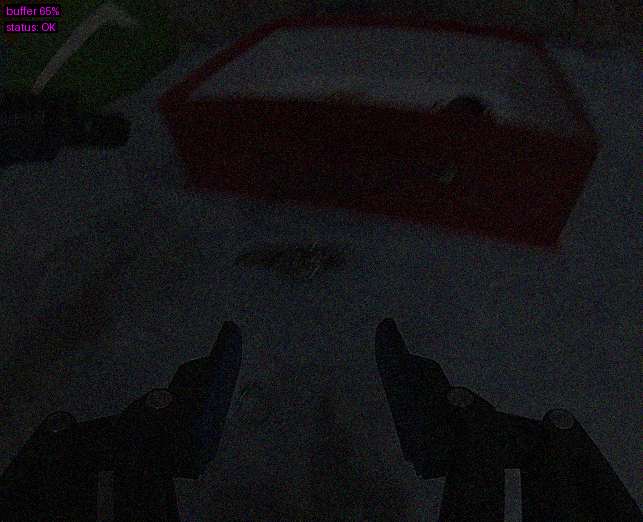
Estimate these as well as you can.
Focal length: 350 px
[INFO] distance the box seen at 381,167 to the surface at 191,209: 172 mm
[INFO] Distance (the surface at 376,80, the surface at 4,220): 534 mm
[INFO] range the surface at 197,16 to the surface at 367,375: 696 mm
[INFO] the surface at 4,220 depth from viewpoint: 335 mm
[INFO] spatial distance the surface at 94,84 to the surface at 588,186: 764 mm
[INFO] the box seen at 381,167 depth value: 210 mm
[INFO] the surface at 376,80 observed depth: 411 mm
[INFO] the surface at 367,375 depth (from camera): 188 mm
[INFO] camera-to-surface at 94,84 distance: 506 mm
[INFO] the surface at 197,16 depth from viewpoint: 544 mm
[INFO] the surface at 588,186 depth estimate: 264 mm
